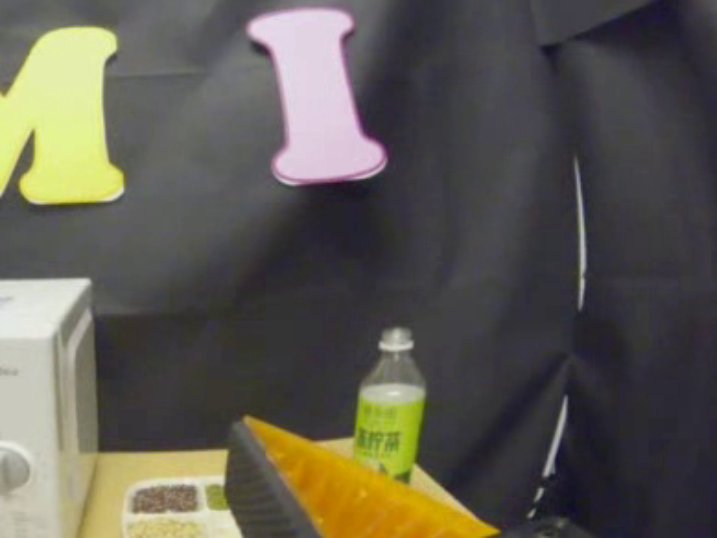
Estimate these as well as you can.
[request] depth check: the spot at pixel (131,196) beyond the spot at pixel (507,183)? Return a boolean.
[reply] False
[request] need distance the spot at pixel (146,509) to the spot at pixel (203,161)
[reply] 0.517 m
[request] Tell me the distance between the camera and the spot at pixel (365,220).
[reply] 0.854 m
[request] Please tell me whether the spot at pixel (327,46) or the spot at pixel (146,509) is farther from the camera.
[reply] The spot at pixel (327,46)
